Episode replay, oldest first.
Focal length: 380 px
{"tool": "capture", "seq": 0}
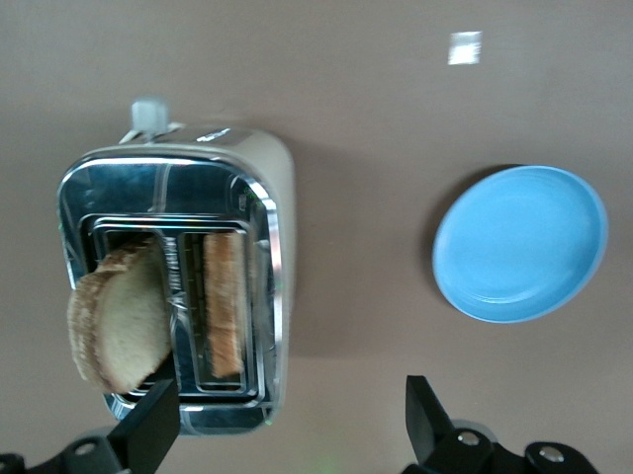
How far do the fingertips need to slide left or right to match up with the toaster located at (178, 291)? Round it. left: 9 centimetres
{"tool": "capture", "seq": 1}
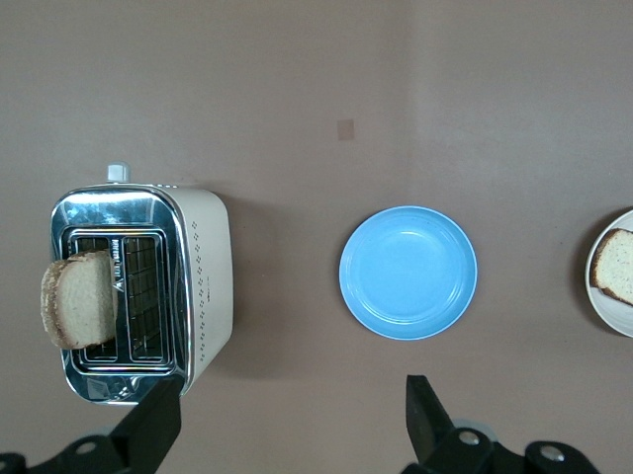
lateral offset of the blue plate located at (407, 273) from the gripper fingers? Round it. right: 14 centimetres
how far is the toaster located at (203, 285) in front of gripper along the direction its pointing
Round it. 29 centimetres
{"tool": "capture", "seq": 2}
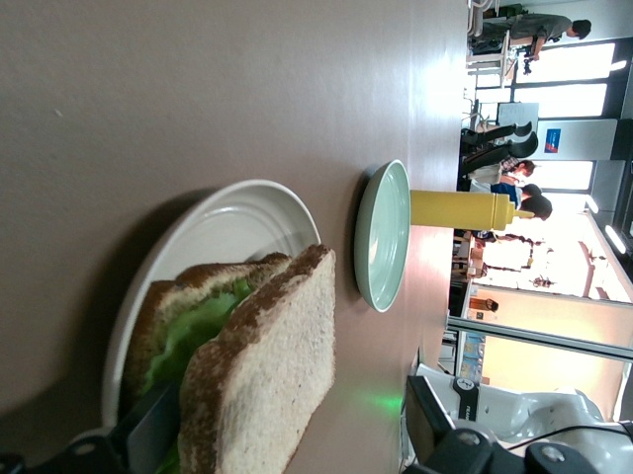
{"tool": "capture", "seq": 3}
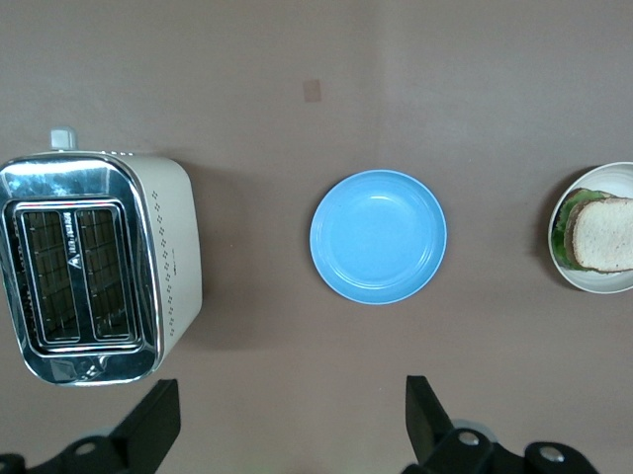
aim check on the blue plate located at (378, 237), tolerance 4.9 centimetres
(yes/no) no
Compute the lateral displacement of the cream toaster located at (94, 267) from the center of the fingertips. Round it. left: 22 centimetres
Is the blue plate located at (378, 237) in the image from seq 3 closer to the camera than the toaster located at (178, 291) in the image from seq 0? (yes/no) no
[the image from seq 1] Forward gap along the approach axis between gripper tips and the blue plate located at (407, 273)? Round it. 41 centimetres
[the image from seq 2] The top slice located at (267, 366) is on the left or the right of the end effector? left
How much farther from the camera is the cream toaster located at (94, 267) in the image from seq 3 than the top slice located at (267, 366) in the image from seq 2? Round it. 22 centimetres
